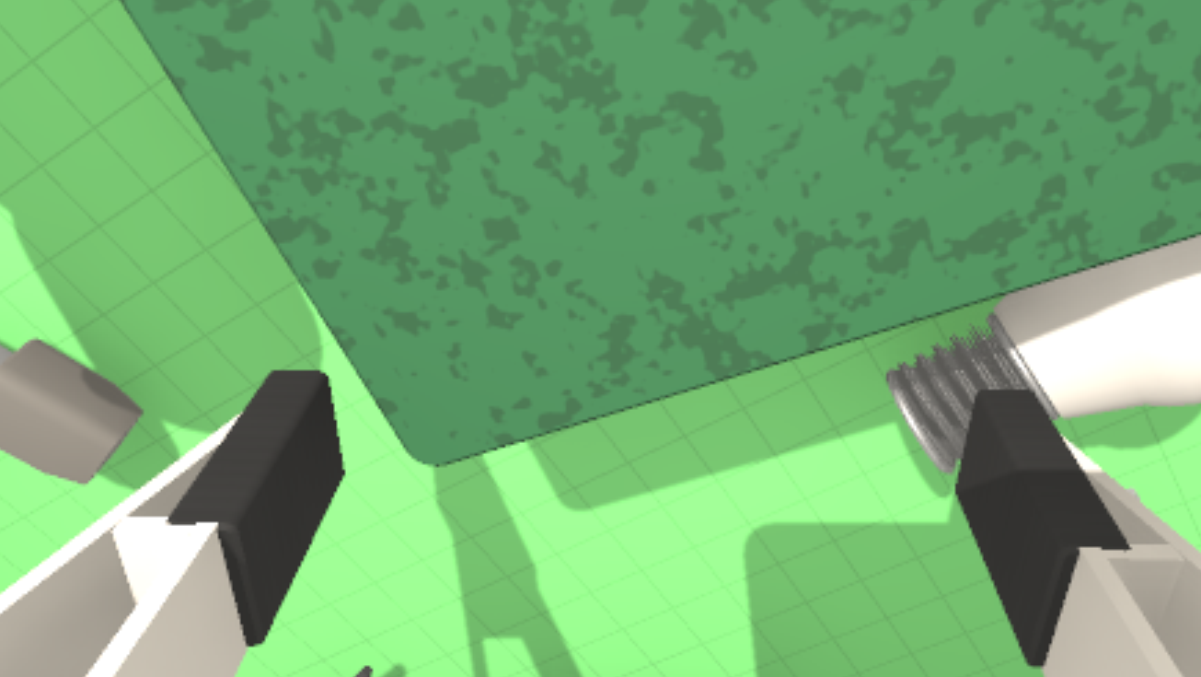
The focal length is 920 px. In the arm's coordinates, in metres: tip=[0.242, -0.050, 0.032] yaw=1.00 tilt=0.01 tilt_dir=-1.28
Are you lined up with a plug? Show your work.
Plug: pixel (23, 396)
Spot straight below the gripper: (655, 316)
Offset right in the picture ≈ -0.092 m
Offset up in the picture ≈ -0.010 m
Picture right, in the arm's axes = (cos(yaw), sin(yaw)) = (cos(1.00), sin(1.00)) = (0.540, 0.841)
Picture up, in the arm's axes = (-sin(yaw), cos(yaw)) = (-0.841, 0.540)
Move = offset right · picture right + offset up · picture up = -0.092 · (0.540, 0.841) + (-0.010) · (-0.841, 0.540) = (-0.041, -0.083) m
Goal = tip + move = (0.242, -0.050) + (-0.041, -0.083) = (0.201, -0.133) m
Length of the move = √((-0.041)² + (-0.083)²) = 0.093 m
Lined up (within 0.02 m)? 0.093 ≥ 0.02, so no
